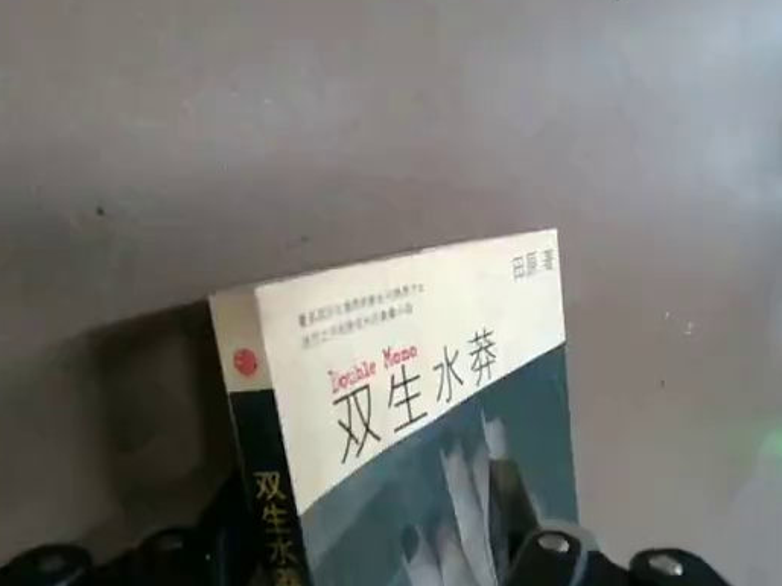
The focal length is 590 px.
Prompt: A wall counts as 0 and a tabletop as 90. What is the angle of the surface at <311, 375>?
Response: Roughly 76°.

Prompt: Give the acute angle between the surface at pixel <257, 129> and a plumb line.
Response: Roughly 90°.

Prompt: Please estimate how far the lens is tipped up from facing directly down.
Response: Roughly 44°.

